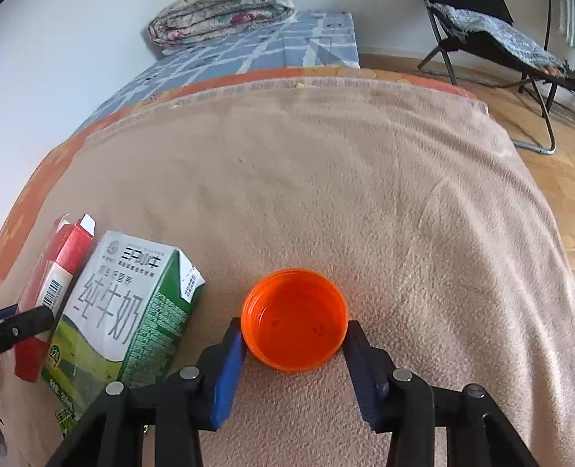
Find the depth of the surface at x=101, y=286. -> 4.4in
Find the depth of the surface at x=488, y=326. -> 4.0in
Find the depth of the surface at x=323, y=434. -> 3.7in
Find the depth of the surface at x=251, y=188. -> 7.4in
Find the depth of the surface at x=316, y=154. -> 7.8in
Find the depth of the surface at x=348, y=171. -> 7.1in
